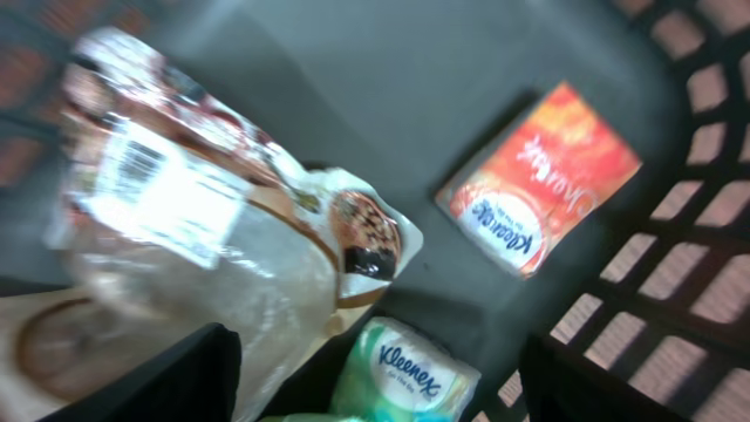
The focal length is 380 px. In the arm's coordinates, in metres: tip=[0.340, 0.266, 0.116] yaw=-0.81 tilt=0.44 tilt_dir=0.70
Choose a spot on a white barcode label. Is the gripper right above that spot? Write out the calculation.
White barcode label: at (168, 198)
Going straight down, the gripper lands at: (369, 285)
Offset right in the image ≈ -0.075 m
Offset up in the image ≈ 0.037 m
Image right, in the arm's axes = (cos(yaw), sin(yaw)) = (cos(-0.81), sin(-0.81)) = (0.689, -0.724)
Image up, in the arm's axes = (-sin(yaw), cos(yaw)) = (0.724, 0.689)
Move = offset right × image right + offset up × image up = -0.075 × (0.689, -0.724) + 0.037 × (0.724, 0.689) = (-0.025, 0.080) m
New position = tip + move = (0.340, 0.266) + (-0.025, 0.080) = (0.315, 0.346) m
Length of the move = √((-0.025)² + 0.080²) = 0.084 m
Lined up (within 0.02 m)? 0.084 ≥ 0.02, so no
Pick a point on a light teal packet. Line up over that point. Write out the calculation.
Light teal packet: at (404, 385)
Going straight down, the gripper lands at: (369, 285)
Offset right in the image ≈ 0.015 m
Offset up in the image ≈ -0.039 m
Image right, in the arm's axes = (cos(yaw), sin(yaw)) = (cos(-0.81), sin(-0.81)) = (0.689, -0.724)
Image up, in the arm's axes = (-sin(yaw), cos(yaw)) = (0.724, 0.689)
Move = offset right × image right + offset up × image up = 0.015 × (0.689, -0.724) + (-0.039) × (0.724, 0.689) = (-0.018, -0.038) m
New position = tip + move = (0.340, 0.266) + (-0.018, -0.038) = (0.322, 0.228) m
Length of the move = √((-0.018)² + (-0.038)²) = 0.042 m
Lined up to begin with (within 0.02 m)? 0.042 ≥ 0.02, so no
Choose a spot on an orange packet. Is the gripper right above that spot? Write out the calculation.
Orange packet: at (517, 201)
Going straight down, the gripper lands at: (369, 285)
Offset right in the image ≈ 0.065 m
Offset up in the image ≈ 0.039 m
Image right, in the arm's axes = (cos(yaw), sin(yaw)) = (cos(-0.81), sin(-0.81)) = (0.689, -0.724)
Image up, in the arm's axes = (-sin(yaw), cos(yaw)) = (0.724, 0.689)
Move = offset right × image right + offset up × image up = 0.065 × (0.689, -0.724) + 0.039 × (0.724, 0.689) = (0.073, -0.020) m
New position = tip + move = (0.340, 0.266) + (0.073, -0.020) = (0.413, 0.246) m
Length of the move = √(0.073² + (-0.020)²) = 0.076 m
Lined up (within 0.02 m)? 0.076 ≥ 0.02, so no
